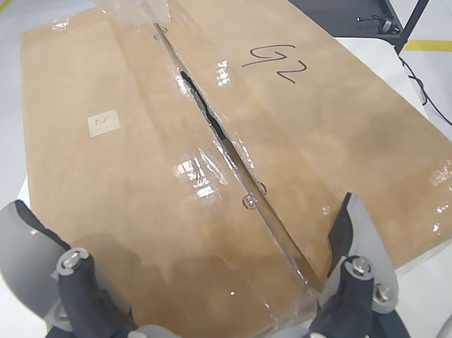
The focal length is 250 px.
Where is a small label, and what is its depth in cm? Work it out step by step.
Pixel: (101, 123)
Opposite edges: (88, 127), (117, 118)
Size in the image = √((117 - 88)² + (127 - 118)²) = 30 px
True size ≈ 2.0 cm
Depth = focal length · true size / size in the image = 250 · 2.0 / 30 = 16.7 cm
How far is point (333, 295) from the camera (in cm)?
7.6
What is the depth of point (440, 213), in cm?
11.8
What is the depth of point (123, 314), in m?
0.07
